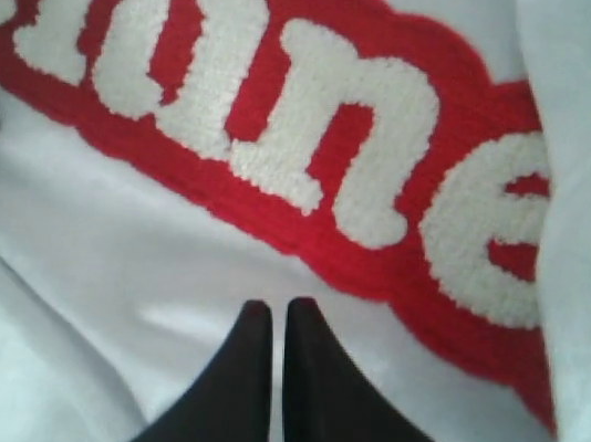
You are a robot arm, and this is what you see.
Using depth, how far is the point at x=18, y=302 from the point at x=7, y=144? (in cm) 5.3 cm
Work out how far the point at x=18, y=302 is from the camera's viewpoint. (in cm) 18.3 cm
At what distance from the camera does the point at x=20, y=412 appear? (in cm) 18.9 cm
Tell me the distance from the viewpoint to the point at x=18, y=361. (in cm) 18.4 cm
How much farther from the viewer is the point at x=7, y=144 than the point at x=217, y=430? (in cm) 11.0 cm
